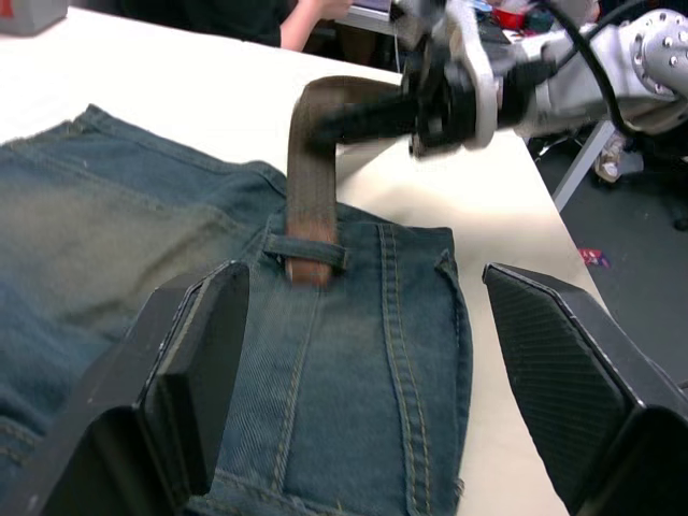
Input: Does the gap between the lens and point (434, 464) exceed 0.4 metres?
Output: No
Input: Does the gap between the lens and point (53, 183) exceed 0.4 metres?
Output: No
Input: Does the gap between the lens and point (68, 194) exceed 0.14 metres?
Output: Yes
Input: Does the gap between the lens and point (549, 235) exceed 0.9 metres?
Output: No
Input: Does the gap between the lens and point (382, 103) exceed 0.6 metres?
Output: No
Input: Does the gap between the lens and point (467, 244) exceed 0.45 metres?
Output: No
